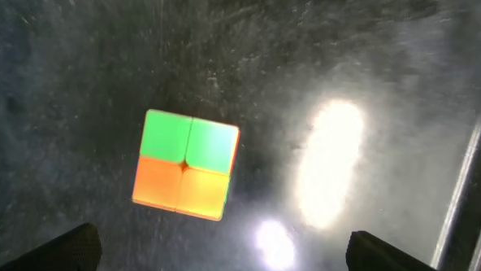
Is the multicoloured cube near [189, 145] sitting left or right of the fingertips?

Left

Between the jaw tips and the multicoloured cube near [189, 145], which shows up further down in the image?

The jaw tips

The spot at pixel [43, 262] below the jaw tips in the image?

Yes

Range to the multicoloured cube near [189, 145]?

148mm

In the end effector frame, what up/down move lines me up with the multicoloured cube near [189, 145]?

Up by 6mm

